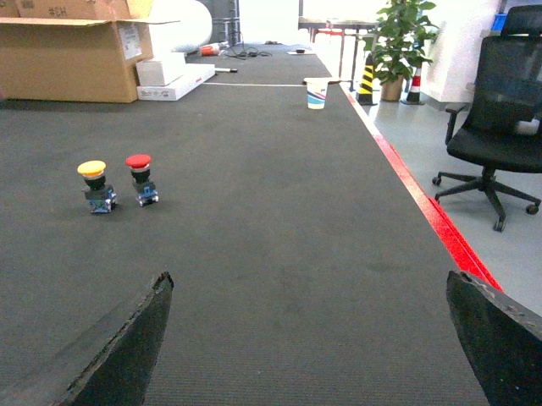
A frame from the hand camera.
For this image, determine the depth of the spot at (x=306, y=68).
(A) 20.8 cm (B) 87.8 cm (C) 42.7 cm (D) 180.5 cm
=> (D) 180.5 cm
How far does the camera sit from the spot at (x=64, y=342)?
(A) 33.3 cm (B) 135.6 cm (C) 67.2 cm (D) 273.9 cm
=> (A) 33.3 cm
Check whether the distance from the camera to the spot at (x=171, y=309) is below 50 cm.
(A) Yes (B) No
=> (A) Yes
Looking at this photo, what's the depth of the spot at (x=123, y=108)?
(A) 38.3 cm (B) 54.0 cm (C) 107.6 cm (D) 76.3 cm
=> (C) 107.6 cm
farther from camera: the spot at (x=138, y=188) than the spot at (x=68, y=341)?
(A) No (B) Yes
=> (B) Yes
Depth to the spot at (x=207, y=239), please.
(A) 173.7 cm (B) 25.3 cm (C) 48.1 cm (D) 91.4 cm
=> (C) 48.1 cm
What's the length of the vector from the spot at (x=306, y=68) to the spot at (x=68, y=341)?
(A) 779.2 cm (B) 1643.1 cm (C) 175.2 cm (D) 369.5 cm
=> (C) 175.2 cm
